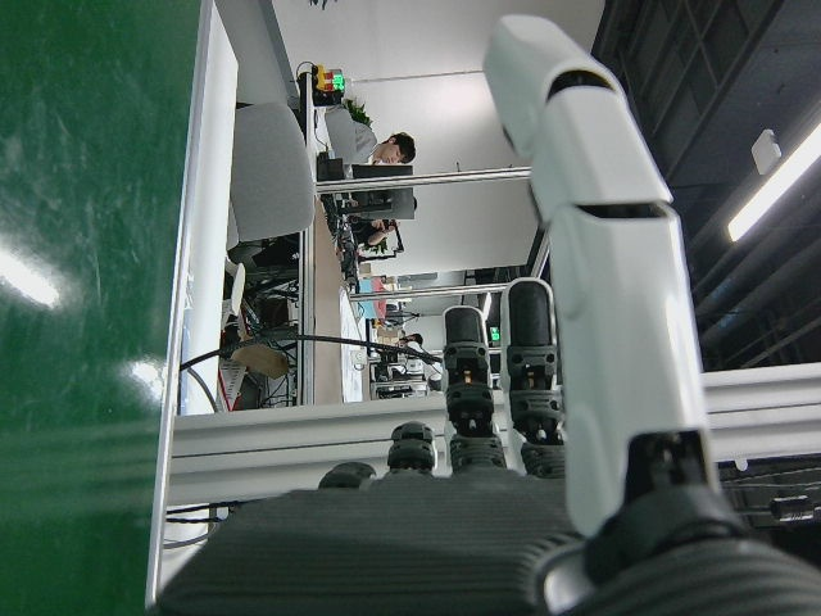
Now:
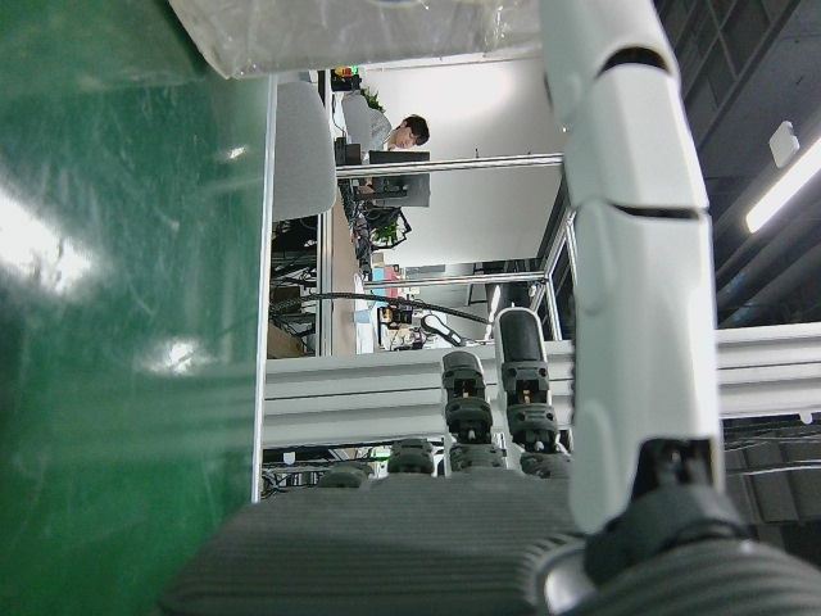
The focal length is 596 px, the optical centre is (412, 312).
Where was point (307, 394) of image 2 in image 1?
[240, 449]
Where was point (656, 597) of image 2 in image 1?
on the gripper
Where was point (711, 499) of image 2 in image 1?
on the gripper
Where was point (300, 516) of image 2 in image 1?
on the gripper
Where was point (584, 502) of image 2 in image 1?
on the gripper
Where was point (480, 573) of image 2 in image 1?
on the gripper
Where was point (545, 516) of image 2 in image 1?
on the gripper
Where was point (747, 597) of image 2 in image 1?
on the gripper
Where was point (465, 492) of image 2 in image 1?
on the gripper
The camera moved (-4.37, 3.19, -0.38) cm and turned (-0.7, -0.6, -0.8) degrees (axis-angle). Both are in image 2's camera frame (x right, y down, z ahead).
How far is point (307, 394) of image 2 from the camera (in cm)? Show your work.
In image 1: (240, 449)
Lens distortion: small
Without the rotation = (240, 449) rotated by (0.7, 0.6, 0.8) degrees = (245, 439)
Parallax in x = 245 − 307 = -62 px
Pixels from centre = 245 − 412 = -167 px
Depth = (focal length × move right − pixels from centre × move ahead) ÷ parallax = (596 × (-4.37) − (-167) × (-0.38)) ÷ (-62) = (-2604.52 − 63.46) ÷ (-62) = -2667.98 ÷ (-62) = 43.0 cm
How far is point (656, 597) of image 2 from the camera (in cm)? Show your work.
In image 1: it moves with the camera, so can't triangulate
Depth by eye ≈ 7.0 cm
